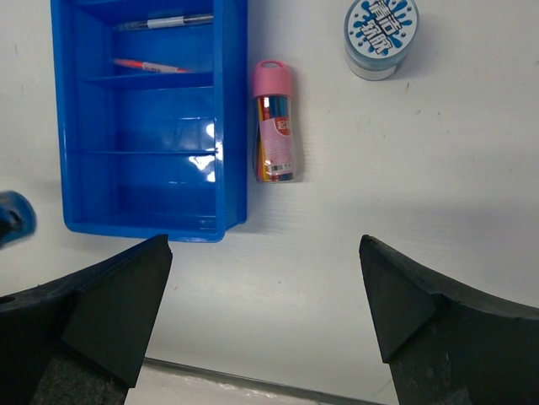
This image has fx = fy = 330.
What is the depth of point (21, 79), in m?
0.470
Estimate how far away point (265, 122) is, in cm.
35.1
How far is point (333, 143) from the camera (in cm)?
37.6
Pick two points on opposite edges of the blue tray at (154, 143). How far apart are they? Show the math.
Real size ≈ 20.5 cm
Edges: (59, 121), (246, 121)
Size in the image = 246 − 59 = 187 px
